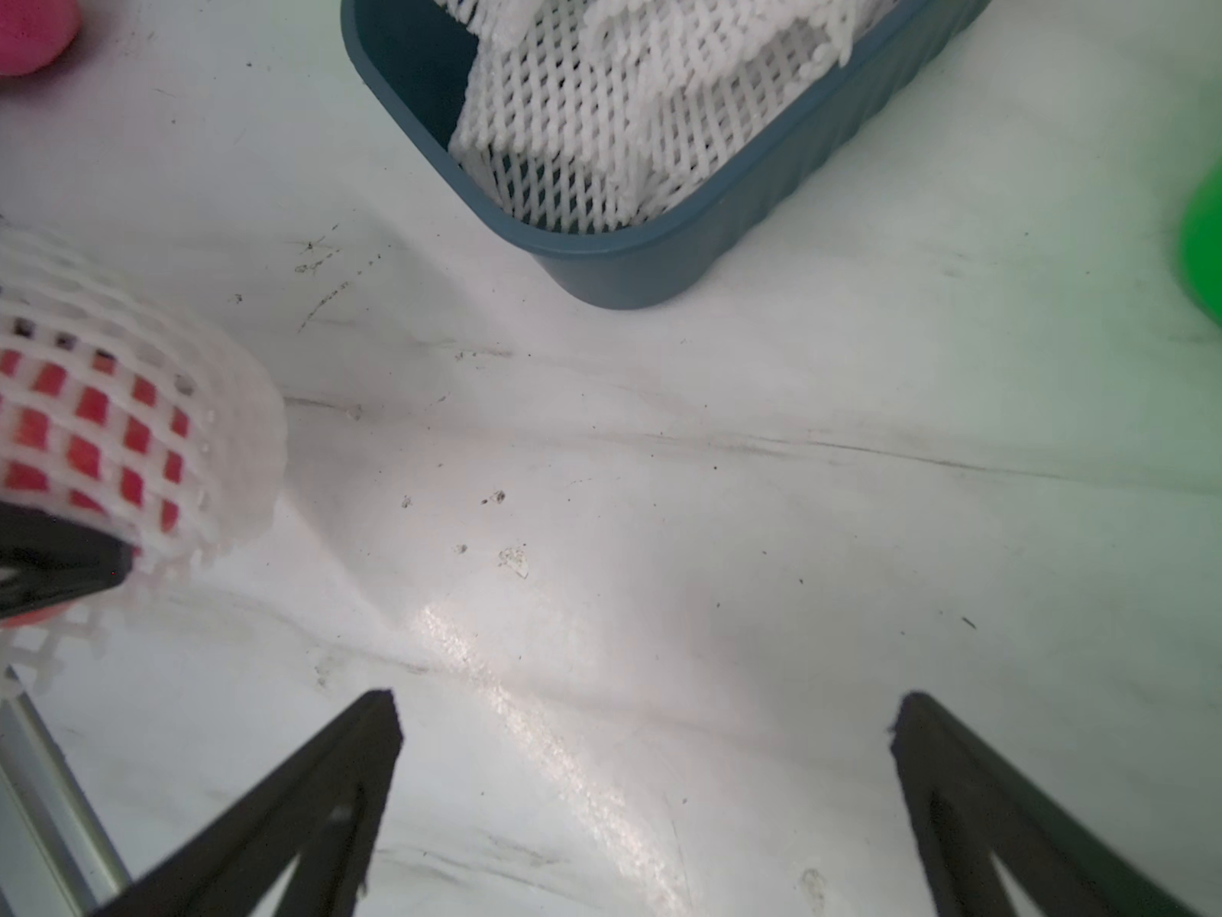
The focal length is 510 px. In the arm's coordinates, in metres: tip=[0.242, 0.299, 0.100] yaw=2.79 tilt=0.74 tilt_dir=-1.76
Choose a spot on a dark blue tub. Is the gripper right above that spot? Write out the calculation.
Dark blue tub: pixel (623, 253)
Where the gripper would land: (685, 665)
Error right in the picture: about -0.011 m
Error up in the picture: about 0.111 m
Picture right, in the arm's axes = (cos(yaw), sin(yaw)) = (cos(2.79), sin(2.79)) = (-0.939, 0.344)
Picture up, in the arm's axes = (-sin(yaw), cos(yaw)) = (-0.344, -0.939)
Move = error right * picture right + error up * picture up = -0.011 * (-0.939, 0.344) + 0.111 * (-0.344, -0.939) = (-0.028, -0.108) m
Goal = tip + move = (0.242, 0.299) + (-0.028, -0.108) = (0.214, 0.191) m
Distance to move = sqrt((-0.028)^2 + (-0.108)^2) = 0.112 m
Lined up (within 0.02 m)? 0.112 >= 0.02, so no
